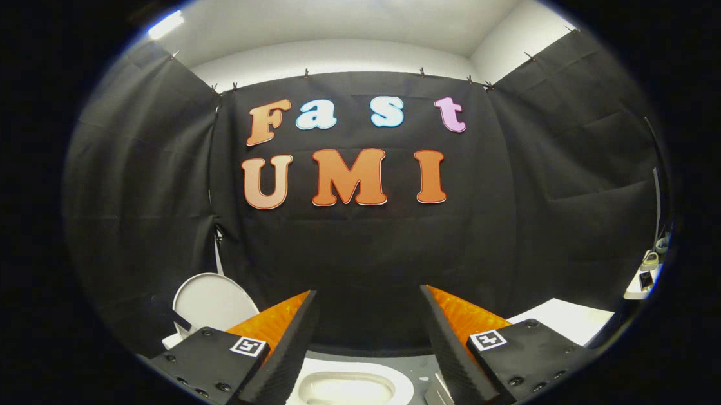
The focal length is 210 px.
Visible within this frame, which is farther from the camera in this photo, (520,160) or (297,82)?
(297,82)

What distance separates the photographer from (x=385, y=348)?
1028mm

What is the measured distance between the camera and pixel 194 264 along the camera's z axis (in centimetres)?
88.9

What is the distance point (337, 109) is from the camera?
1.13 m

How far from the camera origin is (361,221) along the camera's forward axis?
1.05m

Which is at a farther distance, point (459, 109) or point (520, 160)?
point (459, 109)

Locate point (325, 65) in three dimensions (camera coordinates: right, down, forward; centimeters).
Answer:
(-26.9, -117.1, 124.0)

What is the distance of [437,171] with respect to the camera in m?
1.06

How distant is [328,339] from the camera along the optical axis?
1048mm

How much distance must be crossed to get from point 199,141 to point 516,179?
1.96 m

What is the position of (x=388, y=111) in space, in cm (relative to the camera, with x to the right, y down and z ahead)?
(15.6, -61.2, 111.7)

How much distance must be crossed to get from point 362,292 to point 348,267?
7.17 inches

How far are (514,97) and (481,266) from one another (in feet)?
4.06

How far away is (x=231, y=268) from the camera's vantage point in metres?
1.12

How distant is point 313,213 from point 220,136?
2.907ft

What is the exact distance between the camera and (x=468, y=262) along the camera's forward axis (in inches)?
39.62

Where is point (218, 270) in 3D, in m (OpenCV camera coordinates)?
(-0.936, 0.496, 1.085)

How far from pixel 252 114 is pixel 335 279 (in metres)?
1.27

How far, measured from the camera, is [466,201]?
1041mm

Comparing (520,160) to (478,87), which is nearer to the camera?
(520,160)

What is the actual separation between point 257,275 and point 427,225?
103.6 centimetres
